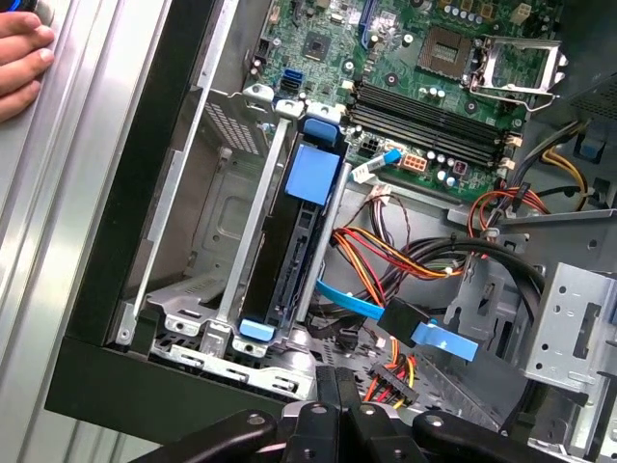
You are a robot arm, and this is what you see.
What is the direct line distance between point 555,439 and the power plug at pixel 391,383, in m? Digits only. 0.104
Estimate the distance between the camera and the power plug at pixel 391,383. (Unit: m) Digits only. 0.179
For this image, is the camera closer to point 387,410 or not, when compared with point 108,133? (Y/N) Y.
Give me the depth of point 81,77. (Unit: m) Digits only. 0.345
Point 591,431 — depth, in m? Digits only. 0.193
